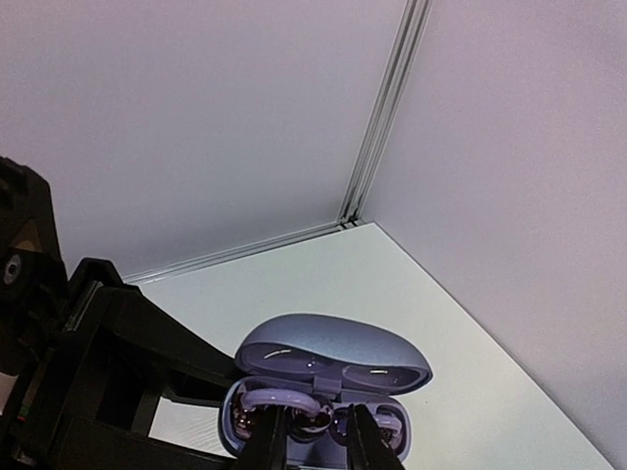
Please give distance of the metal corner post seen at (x=379, y=138) from the point at (x=592, y=408). (Unit: centimetres)
Answer: About 63 centimeters.
At what distance from the camera does the point at (x=592, y=408) appear? (Unit: centimetres)
Answer: About 43 centimeters.
distance from camera to the point at (x=62, y=155)? (Unit: centimetres)
Answer: About 38 centimeters.
What's the camera depth reading for the metal corner post seen at (x=379, y=138)? (Unit: centimetres)
Answer: About 69 centimeters.
